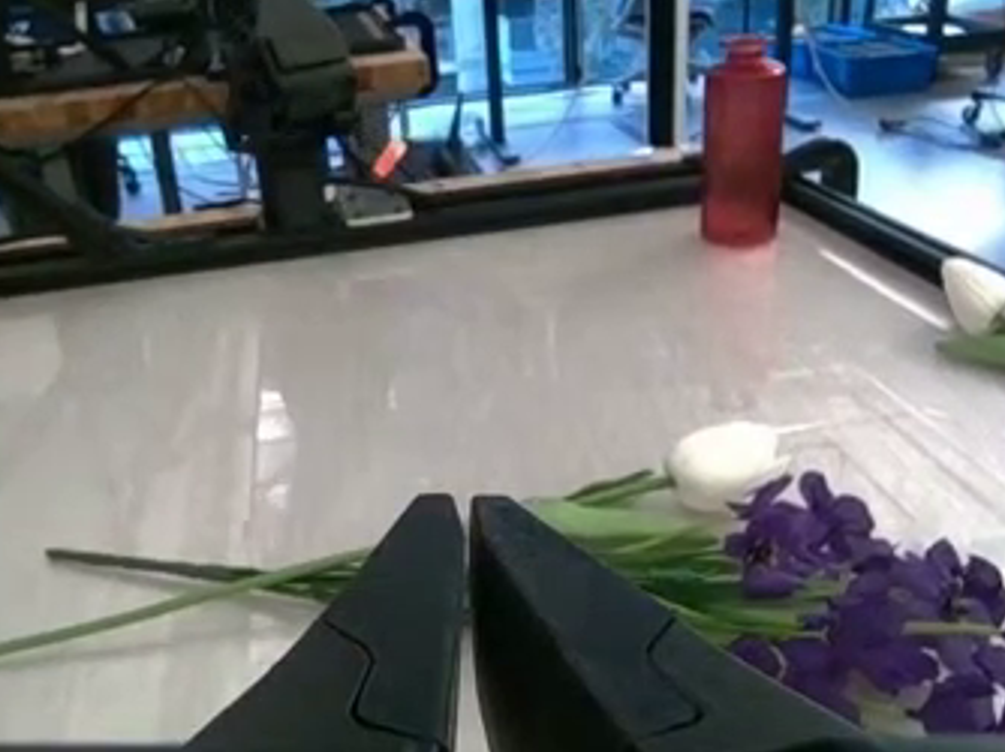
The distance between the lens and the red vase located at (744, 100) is 605 mm.
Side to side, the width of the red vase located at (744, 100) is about 46 mm.
